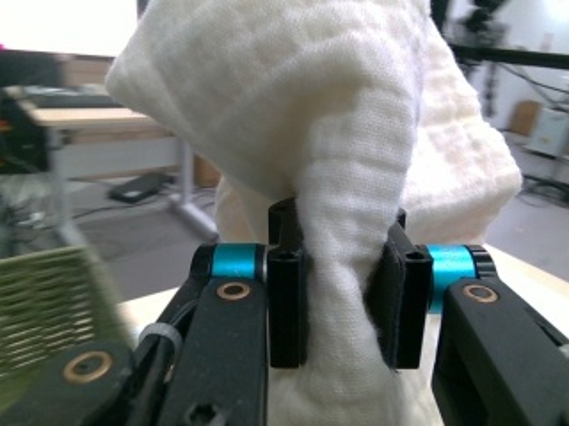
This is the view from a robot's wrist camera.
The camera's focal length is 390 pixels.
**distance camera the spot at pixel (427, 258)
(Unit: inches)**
3.0 in or so.

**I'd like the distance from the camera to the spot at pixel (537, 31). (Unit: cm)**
It's roughly 363.2 cm from the lens.

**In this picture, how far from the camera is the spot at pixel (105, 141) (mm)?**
Somewhere near 1819 mm.

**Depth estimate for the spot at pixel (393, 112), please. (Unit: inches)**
About 3.5 in from the camera.

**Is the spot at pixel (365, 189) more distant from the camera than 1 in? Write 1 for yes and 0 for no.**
1

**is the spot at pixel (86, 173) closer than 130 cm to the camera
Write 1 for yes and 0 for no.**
0

